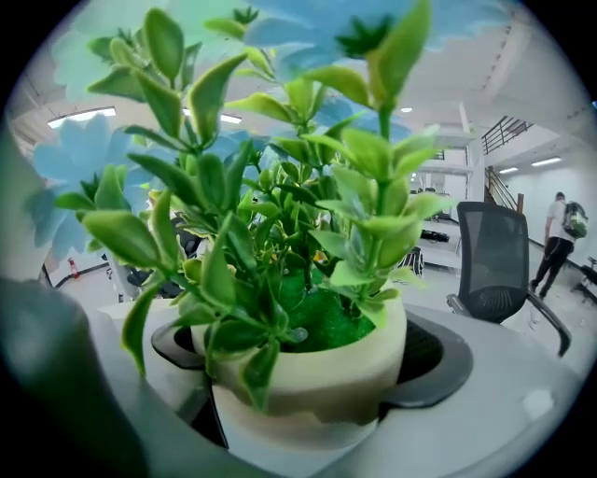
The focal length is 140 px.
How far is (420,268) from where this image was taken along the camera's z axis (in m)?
1.381
